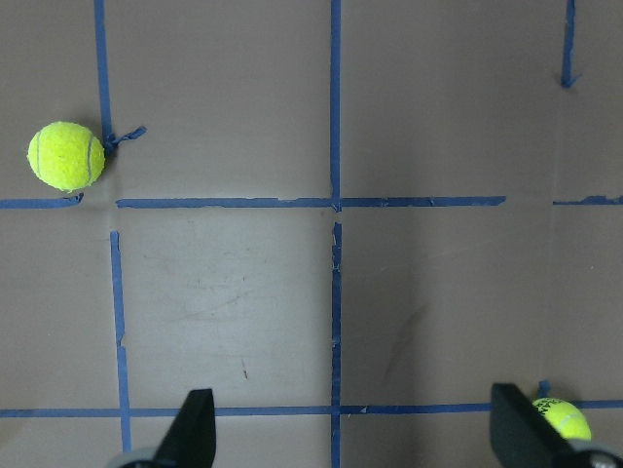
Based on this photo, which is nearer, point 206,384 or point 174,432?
point 174,432

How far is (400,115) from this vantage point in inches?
18.72

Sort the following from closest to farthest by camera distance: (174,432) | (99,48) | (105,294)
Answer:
(174,432) → (99,48) → (105,294)

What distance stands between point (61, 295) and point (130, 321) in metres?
0.08

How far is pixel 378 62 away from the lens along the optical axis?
0.47 metres

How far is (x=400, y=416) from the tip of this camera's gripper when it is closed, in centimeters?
40.4

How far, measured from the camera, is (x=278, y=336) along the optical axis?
50.6cm

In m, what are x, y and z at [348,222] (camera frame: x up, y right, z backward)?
(0.011, 0.035, -0.490)

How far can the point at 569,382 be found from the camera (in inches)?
20.57

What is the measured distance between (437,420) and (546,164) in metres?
0.31

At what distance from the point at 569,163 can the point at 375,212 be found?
21.7cm

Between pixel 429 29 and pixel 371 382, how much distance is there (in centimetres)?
38.8

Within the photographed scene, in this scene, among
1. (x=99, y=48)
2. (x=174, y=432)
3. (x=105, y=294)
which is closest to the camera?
(x=174, y=432)

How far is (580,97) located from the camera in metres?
0.48

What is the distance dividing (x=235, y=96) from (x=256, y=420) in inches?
14.27

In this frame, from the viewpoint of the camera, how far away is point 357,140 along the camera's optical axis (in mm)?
478

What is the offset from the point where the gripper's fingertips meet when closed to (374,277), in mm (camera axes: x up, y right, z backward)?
(9, 53, -339)

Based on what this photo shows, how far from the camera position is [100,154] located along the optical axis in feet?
1.46

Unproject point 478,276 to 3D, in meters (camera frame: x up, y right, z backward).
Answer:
(-0.048, 0.181, -0.502)

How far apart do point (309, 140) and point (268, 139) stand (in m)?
0.04

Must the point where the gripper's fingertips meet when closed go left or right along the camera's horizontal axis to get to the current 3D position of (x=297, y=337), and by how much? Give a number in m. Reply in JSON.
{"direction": "left", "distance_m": 0.033}

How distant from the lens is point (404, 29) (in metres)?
0.46

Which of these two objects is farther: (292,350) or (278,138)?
(292,350)

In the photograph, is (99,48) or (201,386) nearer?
(99,48)

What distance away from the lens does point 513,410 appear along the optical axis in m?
0.13

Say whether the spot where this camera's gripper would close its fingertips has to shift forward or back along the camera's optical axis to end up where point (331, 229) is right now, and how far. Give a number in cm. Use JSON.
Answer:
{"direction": "forward", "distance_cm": 33.0}

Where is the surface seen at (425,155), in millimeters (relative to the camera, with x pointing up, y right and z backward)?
(83, 118, -482)
